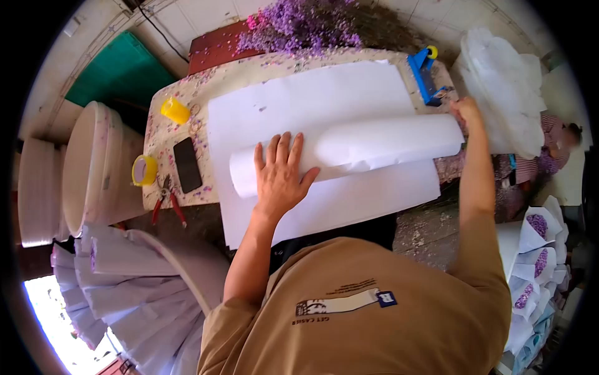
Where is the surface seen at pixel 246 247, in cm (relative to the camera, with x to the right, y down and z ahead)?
(-11.4, 10.1, 35.0)

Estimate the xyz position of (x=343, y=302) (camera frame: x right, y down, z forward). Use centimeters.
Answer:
(5.2, 14.7, 23.2)

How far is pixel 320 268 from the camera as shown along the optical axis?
33.0cm

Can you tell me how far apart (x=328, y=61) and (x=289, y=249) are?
22.82 inches

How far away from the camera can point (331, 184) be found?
1.653 feet

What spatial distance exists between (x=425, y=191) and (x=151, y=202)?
0.882 m

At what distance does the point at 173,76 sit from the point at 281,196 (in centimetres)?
97.5

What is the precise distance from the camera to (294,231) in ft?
1.600

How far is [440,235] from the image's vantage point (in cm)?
110.3

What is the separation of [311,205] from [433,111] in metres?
0.523

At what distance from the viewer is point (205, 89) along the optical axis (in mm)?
512

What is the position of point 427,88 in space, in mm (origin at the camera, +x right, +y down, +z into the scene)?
(406, -356, 473)

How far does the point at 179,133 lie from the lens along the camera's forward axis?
1.658 ft

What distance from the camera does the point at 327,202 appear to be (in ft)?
1.631

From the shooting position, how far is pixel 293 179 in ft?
1.204

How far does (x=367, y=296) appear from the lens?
229 mm
